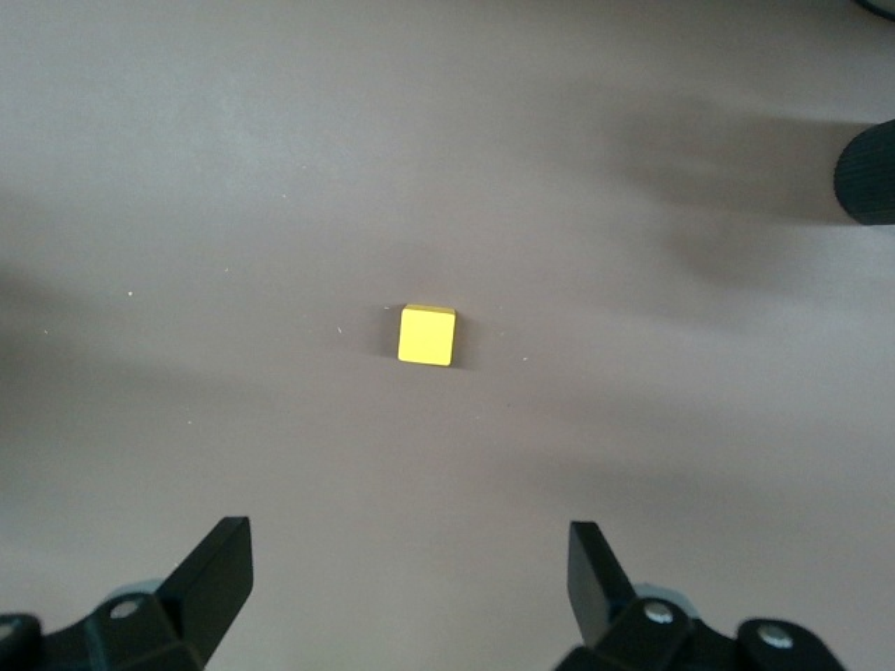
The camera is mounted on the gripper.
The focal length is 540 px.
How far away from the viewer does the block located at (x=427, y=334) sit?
About 50.9 centimeters from the camera.
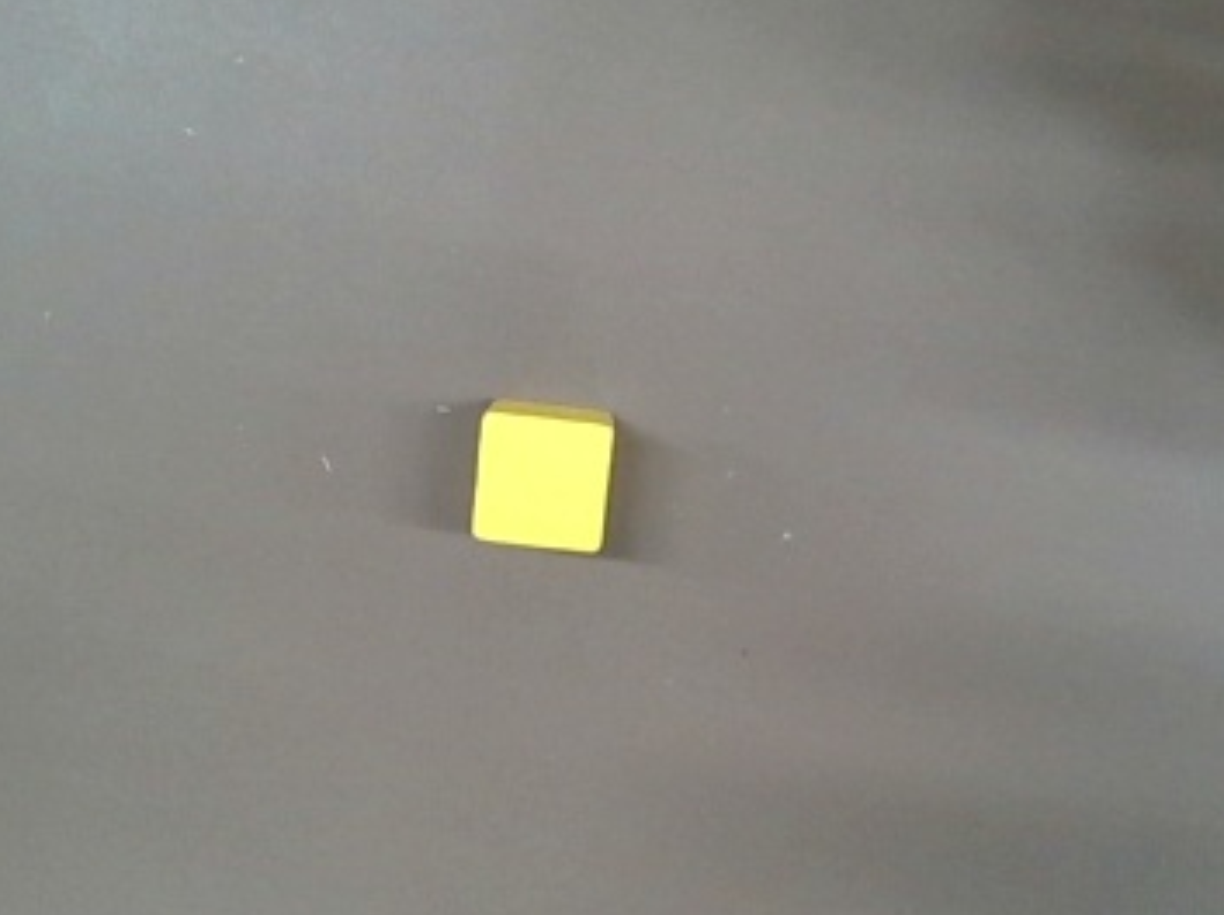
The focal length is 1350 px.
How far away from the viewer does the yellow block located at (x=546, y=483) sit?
About 50.9 centimeters from the camera.
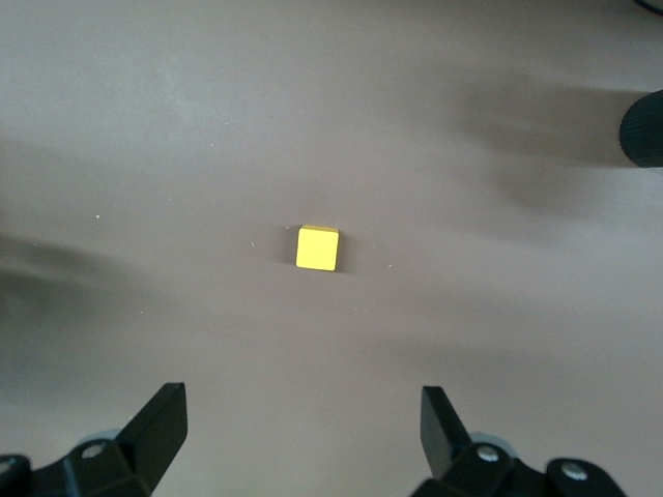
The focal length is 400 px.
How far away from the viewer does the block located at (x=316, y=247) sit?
About 51.0 centimeters from the camera.
